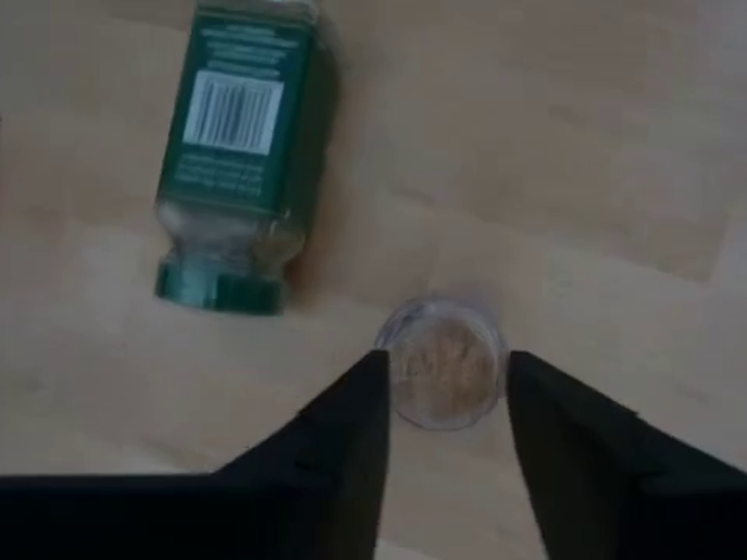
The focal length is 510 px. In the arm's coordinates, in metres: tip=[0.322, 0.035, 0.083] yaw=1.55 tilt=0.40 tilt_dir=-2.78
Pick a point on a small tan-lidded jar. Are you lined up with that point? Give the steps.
Small tan-lidded jar: at (441, 341)
Spot straight below the gripper: (456, 355)
Error right in the picture ≈ -0.004 m
Error up in the picture ≈ 0.003 m
Picture right, in the arm's axes = (cos(yaw), sin(yaw)) = (cos(1.55), sin(1.55)) = (0.021, 1.000)
Picture up, in the arm's axes = (-sin(yaw), cos(yaw)) = (-1.000, 0.021)
Move = error right · picture right + error up · picture up = -0.004 · (0.021, 1.000) + 0.003 · (-1.000, 0.021) = (-0.003, -0.004) m
Target = tip + move = (0.322, 0.035) + (-0.003, -0.004) = (0.319, 0.031) m
Distance to move = √((-0.003)² + (-0.004)²) = 0.005 m
Lined up (within 0.02 m)? 0.005 < 0.02, so yes
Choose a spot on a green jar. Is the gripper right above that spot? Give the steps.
Green jar: at (245, 161)
Spot straight below the gripper: (456, 355)
Error right in the picture ≈ -0.067 m
Error up in the picture ≈ 0.057 m
Picture right, in the arm's axes = (cos(yaw), sin(yaw)) = (cos(1.55), sin(1.55)) = (0.021, 1.000)
Picture up, in the arm's axes = (-sin(yaw), cos(yaw)) = (-1.000, 0.021)
Move = error right · picture right + error up · picture up = -0.067 · (0.021, 1.000) + 0.057 · (-1.000, 0.021) = (-0.058, -0.066) m
Target = tip + move = (0.322, 0.035) + (-0.058, -0.066) = (0.264, -0.031) m
Distance to move = √((-0.058)² + (-0.066)²) = 0.088 m
Lined up (within 0.02 m)? 0.088 ≥ 0.02, so no
